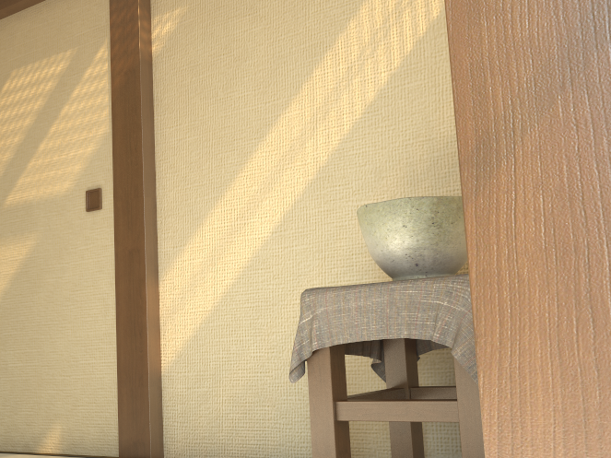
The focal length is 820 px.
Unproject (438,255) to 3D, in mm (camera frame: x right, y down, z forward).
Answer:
(363, 73, 2240)

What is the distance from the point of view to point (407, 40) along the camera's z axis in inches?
115

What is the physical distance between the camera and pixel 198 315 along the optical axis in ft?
11.1

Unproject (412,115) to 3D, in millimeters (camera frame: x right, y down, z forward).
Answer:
(377, -400, 2876)

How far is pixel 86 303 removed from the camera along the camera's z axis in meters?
3.77

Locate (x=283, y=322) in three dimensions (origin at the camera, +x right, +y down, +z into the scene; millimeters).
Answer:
(-84, 357, 3124)

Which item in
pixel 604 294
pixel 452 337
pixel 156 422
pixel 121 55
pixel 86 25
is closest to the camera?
pixel 604 294

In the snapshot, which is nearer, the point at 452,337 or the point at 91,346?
the point at 452,337

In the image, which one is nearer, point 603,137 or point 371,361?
point 603,137

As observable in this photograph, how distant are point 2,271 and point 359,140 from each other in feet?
7.07

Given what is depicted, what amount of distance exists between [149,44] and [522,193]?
339 cm

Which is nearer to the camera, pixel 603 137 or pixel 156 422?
pixel 603 137

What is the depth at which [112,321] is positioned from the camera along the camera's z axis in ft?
12.0

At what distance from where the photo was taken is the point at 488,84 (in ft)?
1.52

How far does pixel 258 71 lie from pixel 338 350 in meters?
1.44

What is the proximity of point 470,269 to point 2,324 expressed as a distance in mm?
4014

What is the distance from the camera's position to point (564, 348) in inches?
16.9

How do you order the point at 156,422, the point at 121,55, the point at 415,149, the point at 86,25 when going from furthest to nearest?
the point at 86,25
the point at 121,55
the point at 156,422
the point at 415,149

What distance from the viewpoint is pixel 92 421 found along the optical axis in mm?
3684

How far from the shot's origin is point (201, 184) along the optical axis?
11.2 feet

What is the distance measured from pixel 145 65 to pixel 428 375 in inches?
72.9

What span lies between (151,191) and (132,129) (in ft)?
0.95

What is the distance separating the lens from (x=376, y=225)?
2276mm
